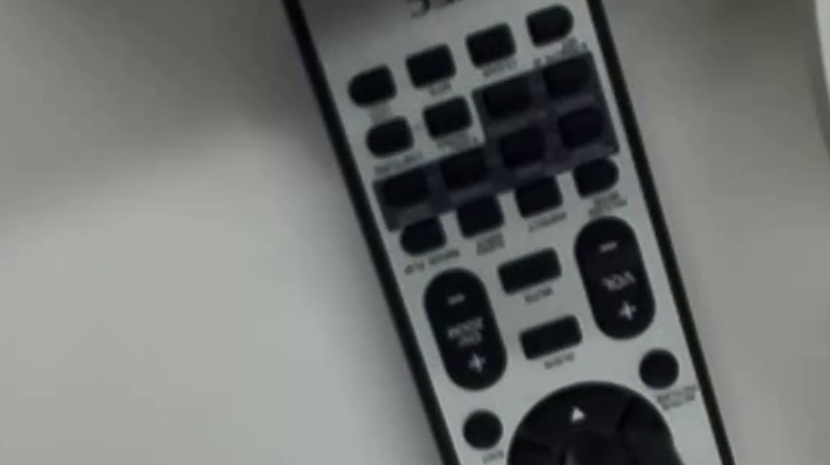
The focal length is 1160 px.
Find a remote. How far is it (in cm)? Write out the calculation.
Pixel: (442, 0)
Edge pixels: (378, 272), (653, 191)
Size in pixels = sqrt((653 - 378)^2 + (272 - 191)^2) = 287 px
Physical size ≈ 4.9 cm
Distance = focal length * physical size / size in pixels = 1160 * 4.9 / 287 = 19.8 cm
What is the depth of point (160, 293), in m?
0.213
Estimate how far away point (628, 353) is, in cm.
20.5
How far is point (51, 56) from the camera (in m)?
0.202
